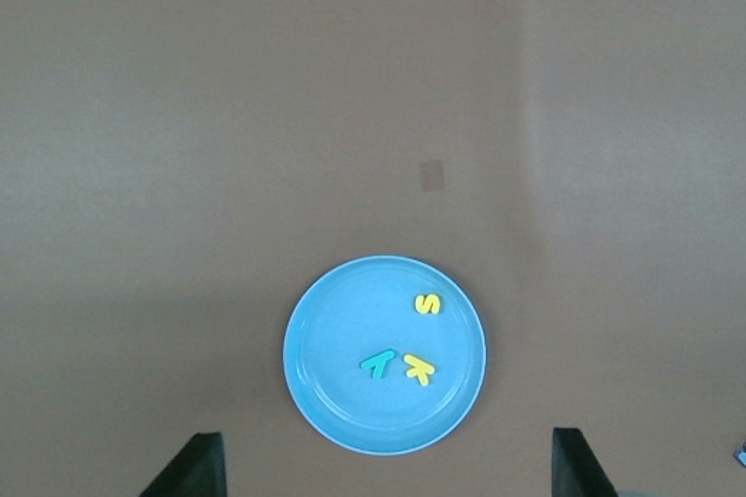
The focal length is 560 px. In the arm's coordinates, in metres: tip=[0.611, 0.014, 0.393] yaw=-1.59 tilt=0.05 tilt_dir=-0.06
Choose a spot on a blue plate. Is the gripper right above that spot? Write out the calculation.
Blue plate: at (385, 339)
Going straight down, the gripper lands at: (415, 280)
Gap right in the picture ~ -0.032 m
Gap up in the picture ~ -0.059 m
Picture right, in the arm's axes = (cos(yaw), sin(yaw)) = (cos(-1.59), sin(-1.59)) = (-0.019, -1.000)
Picture up, in the arm's axes = (-sin(yaw), cos(yaw)) = (1.000, -0.019)
Move = gap right * picture right + gap up * picture up = -0.032 * (-0.019, -1.000) + (-0.059) * (1.000, -0.019) = (-0.058, 0.033) m
Target = tip + move = (0.611, 0.014) + (-0.058, 0.033) = (0.553, 0.047) m
Distance to move = sqrt((-0.058)**2 + 0.033**2) = 0.067 m
Lined up (within 0.02 m)? 0.067 >= 0.02, so no
